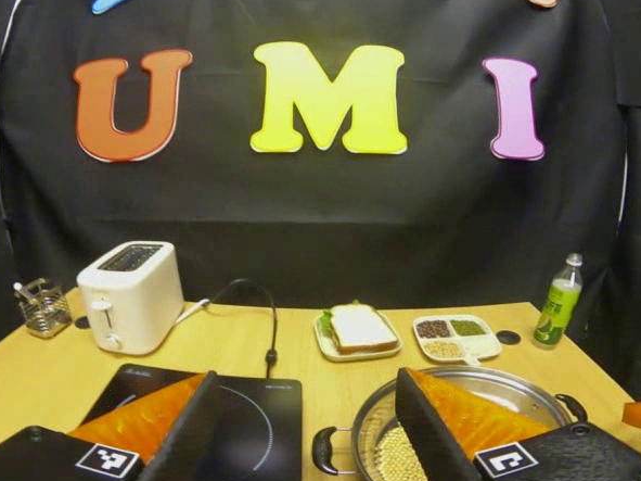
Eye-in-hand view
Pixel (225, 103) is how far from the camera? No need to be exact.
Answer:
Maybe 69 centimetres.
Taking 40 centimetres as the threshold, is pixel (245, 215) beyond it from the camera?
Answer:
yes
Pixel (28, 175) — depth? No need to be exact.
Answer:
That's 64 centimetres.
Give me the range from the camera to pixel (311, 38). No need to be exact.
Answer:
It's about 66 centimetres away.
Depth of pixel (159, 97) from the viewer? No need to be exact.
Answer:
Looks like 66 centimetres.
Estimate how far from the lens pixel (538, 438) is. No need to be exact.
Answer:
That's 7 centimetres.
